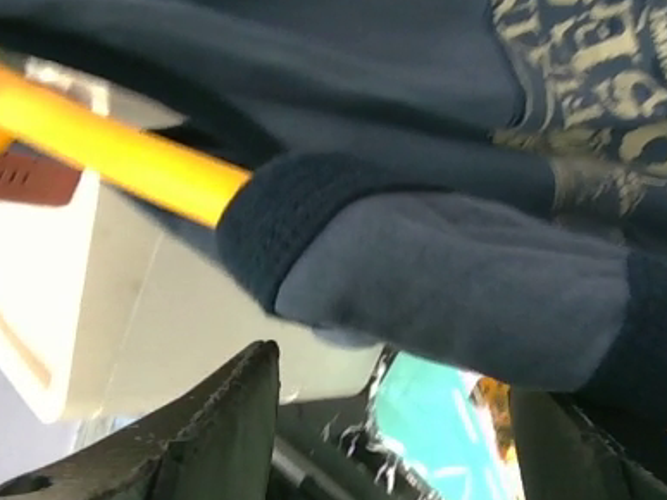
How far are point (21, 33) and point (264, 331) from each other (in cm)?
28.2

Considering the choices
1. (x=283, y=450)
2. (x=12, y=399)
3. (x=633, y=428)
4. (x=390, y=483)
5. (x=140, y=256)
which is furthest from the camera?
(x=12, y=399)

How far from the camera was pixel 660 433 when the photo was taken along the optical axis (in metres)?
0.089

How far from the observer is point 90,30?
18.0 cm

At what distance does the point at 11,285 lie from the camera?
444mm

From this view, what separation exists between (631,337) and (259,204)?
0.220ft

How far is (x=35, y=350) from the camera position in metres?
0.410

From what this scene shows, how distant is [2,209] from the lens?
0.461 meters

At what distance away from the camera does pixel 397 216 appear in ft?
0.383

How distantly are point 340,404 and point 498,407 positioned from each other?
15.1 cm

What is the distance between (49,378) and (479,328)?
340mm

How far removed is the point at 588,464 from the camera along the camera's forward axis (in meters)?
0.085

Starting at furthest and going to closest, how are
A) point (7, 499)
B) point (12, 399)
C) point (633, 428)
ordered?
1. point (12, 399)
2. point (633, 428)
3. point (7, 499)

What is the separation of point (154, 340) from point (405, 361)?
21.1 cm

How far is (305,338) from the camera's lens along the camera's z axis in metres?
0.467

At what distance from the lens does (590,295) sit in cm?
10.4

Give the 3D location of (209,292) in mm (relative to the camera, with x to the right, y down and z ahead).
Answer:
(-70, 24, 393)

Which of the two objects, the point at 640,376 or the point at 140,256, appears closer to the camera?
the point at 640,376

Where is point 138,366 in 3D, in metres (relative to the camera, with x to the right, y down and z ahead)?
(-0.107, 0.065, 0.382)

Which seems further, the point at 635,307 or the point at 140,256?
the point at 140,256

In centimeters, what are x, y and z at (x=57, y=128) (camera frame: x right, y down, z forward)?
(-5.8, -2.6, 14.9)

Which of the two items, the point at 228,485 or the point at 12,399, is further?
the point at 12,399
